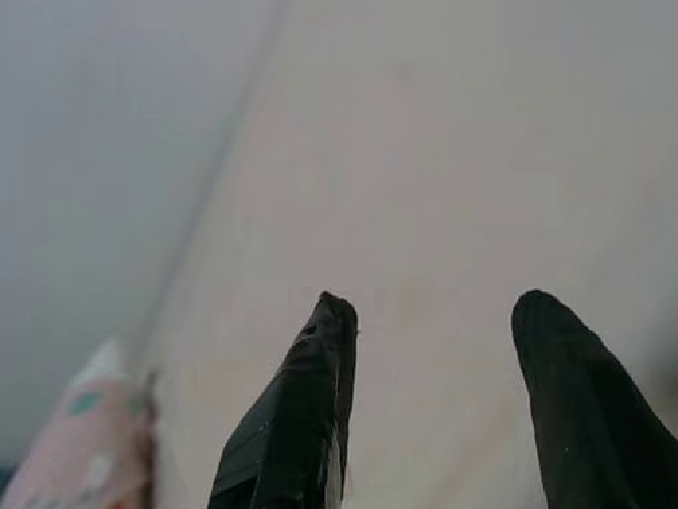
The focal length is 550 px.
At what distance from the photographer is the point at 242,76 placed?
36.44 inches

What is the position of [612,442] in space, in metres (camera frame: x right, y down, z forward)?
(0.034, 0.023, 0.066)

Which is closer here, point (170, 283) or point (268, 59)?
point (268, 59)

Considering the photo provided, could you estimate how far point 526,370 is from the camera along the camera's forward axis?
97mm

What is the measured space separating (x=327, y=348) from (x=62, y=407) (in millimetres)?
767

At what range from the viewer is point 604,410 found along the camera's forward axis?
0.070 meters

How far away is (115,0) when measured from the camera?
86.0 cm

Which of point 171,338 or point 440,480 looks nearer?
point 440,480

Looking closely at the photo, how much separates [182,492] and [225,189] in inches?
17.52

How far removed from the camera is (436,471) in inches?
8.60

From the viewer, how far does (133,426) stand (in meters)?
0.710

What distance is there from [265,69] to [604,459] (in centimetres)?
88.1

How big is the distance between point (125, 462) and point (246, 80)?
1.979 feet

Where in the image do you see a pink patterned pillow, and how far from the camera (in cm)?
(59,494), 59.6 cm

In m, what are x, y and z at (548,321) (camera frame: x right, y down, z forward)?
(0.036, 0.012, 0.093)

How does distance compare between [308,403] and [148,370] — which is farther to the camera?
[148,370]

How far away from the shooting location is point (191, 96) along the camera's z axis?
92.5 cm

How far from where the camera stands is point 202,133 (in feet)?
3.122
